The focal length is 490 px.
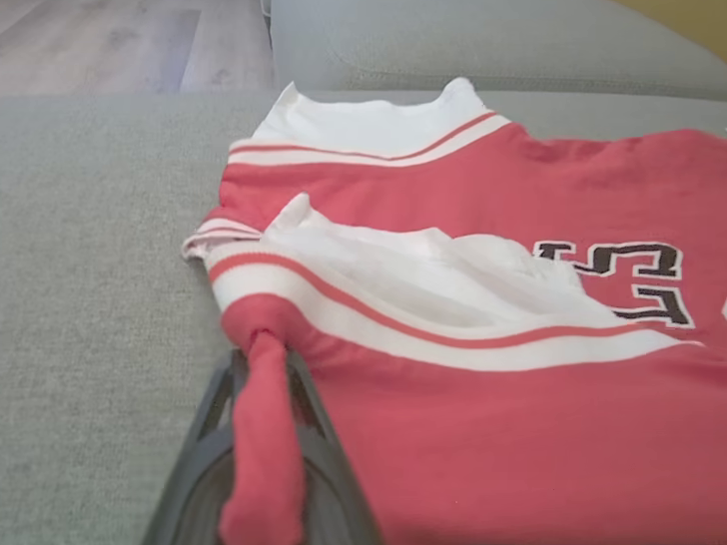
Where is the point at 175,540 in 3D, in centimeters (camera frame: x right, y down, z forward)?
(-2.3, 3.4, 5.6)

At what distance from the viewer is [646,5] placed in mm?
957

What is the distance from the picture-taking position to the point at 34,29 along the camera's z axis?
168.6 cm

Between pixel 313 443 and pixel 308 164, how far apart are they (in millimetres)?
198

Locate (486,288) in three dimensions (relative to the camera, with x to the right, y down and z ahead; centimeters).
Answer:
(4.5, 0.7, 19.6)

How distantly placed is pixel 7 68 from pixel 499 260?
174.2 cm

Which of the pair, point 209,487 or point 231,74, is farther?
point 231,74

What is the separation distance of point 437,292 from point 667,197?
6.60 inches

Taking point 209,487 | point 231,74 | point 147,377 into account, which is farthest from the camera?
point 231,74

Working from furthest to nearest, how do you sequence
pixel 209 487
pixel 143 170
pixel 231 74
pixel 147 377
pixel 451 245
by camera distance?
pixel 231 74 → pixel 143 170 → pixel 451 245 → pixel 147 377 → pixel 209 487

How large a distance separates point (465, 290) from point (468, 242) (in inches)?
1.63

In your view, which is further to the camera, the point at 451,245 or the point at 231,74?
the point at 231,74

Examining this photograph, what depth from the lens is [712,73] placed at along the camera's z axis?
2.305ft

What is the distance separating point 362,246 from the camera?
202 millimetres

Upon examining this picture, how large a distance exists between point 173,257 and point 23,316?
65 millimetres

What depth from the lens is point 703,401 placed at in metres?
0.163

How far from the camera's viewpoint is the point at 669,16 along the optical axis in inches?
35.80

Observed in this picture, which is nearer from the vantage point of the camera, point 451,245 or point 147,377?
point 147,377

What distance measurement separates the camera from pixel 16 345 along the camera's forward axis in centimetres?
15.6

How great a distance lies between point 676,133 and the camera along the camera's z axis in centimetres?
31.9

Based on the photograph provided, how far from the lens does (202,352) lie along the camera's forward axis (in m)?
0.168

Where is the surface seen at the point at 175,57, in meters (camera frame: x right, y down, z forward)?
(-0.610, -0.707, 1.576)

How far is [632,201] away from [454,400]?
0.610ft
